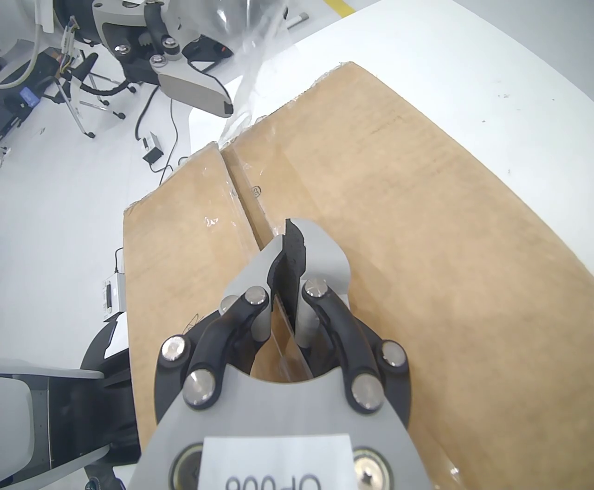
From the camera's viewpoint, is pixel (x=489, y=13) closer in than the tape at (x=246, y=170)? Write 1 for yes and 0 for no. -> 0
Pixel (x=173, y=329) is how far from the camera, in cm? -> Along the camera's viewing axis, pixel (x=173, y=329) is 13 centimeters out.
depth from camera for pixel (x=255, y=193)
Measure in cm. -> Pixel (x=255, y=193) appears at a camera distance of 16 centimeters.
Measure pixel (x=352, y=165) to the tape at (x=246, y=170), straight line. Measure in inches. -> Between pixel (x=352, y=165) and the tape at (x=246, y=170), the distance is 3 inches.
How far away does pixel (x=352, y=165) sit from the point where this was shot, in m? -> Seen from the camera, pixel (x=352, y=165) lies at a depth of 0.13 meters.
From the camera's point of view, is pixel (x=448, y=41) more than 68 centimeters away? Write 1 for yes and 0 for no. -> 0
